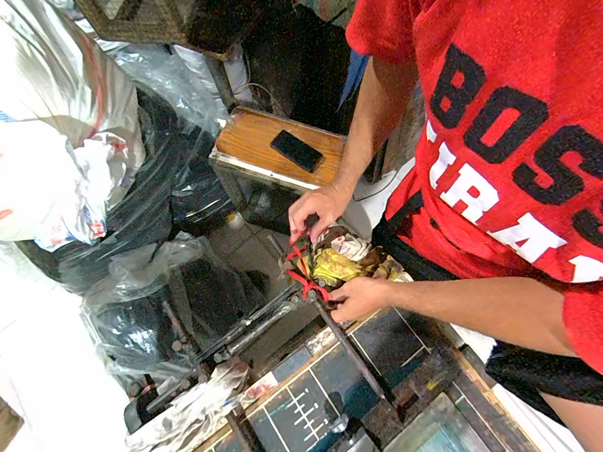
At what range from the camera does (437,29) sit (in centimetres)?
22.7

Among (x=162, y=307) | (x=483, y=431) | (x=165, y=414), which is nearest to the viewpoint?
(x=165, y=414)

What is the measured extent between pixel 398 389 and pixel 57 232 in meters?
0.638

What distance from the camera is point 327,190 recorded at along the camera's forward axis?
0.519 meters

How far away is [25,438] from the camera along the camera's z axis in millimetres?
1079

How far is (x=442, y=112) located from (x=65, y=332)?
1536 millimetres

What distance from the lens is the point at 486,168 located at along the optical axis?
0.809ft

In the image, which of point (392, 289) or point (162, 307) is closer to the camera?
point (392, 289)

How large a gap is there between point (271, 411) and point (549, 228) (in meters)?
0.478

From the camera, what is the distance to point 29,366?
1149mm

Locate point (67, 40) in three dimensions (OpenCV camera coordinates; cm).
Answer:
(-47.0, -37.2, 52.5)

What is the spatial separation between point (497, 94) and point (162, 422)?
1.938 feet

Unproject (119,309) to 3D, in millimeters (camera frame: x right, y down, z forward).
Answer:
(-543, 248, 778)

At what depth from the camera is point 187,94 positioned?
1069 mm

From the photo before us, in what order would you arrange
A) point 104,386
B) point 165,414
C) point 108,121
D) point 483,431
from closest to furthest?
point 165,414
point 483,431
point 108,121
point 104,386

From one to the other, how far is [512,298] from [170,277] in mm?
908

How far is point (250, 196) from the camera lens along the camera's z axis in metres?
1.334

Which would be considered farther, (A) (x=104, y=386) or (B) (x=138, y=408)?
(A) (x=104, y=386)

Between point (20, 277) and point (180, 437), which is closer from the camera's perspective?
point (180, 437)

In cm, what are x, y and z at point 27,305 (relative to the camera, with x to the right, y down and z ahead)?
(-121.0, 35.3, 115.4)

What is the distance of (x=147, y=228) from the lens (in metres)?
0.882

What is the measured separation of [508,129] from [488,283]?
0.684 feet

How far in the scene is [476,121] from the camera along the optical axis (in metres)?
0.228
